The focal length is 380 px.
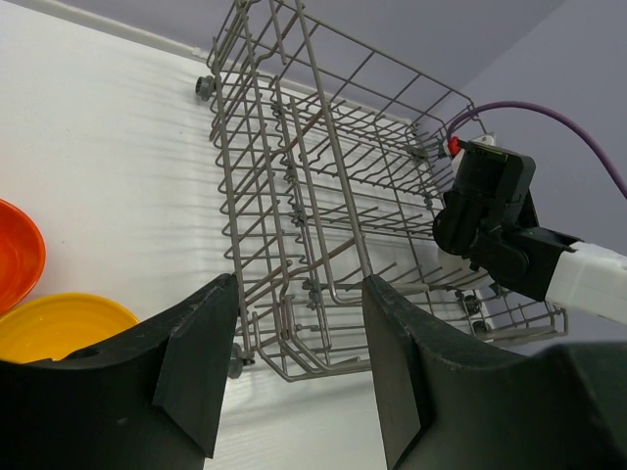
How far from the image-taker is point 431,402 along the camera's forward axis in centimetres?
6.7

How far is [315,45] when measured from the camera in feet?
2.11

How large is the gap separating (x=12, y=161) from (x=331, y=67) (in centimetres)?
51.6

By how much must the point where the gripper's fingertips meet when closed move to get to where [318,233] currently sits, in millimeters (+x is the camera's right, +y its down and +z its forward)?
(8, -21, 138)

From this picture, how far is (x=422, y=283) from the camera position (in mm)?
606

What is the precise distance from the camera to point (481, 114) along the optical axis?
811 mm

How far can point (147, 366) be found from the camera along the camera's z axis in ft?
0.23

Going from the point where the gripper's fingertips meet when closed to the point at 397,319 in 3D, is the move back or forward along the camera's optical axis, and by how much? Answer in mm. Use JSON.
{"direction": "back", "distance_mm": 52}

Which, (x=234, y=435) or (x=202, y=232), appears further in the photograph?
(x=202, y=232)

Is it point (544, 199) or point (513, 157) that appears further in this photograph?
point (544, 199)

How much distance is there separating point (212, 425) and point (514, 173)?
14.49 inches

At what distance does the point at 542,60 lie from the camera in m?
0.71

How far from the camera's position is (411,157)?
750mm

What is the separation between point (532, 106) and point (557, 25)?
0.14 meters

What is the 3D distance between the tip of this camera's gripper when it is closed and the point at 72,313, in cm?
25.5

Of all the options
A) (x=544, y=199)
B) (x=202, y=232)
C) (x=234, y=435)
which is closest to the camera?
(x=234, y=435)

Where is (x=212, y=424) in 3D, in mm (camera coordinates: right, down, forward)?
(-31, 55, 114)

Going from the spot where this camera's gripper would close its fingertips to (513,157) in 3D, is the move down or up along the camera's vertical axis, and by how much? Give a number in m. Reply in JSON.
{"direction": "up", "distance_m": 0.098}

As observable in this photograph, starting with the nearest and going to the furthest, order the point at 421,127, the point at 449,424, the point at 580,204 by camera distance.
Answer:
the point at 449,424, the point at 580,204, the point at 421,127

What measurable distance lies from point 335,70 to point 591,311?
566 millimetres

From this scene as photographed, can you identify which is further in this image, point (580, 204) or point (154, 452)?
point (580, 204)

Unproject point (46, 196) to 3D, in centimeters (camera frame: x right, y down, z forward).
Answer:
(-26.7, -4.4, 37.6)

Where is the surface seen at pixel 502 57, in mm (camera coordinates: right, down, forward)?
(380, -375, 777)

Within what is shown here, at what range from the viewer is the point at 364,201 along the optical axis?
2.035ft

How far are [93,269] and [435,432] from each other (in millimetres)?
387

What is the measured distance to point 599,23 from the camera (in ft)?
2.11

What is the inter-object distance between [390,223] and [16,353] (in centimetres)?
49.9
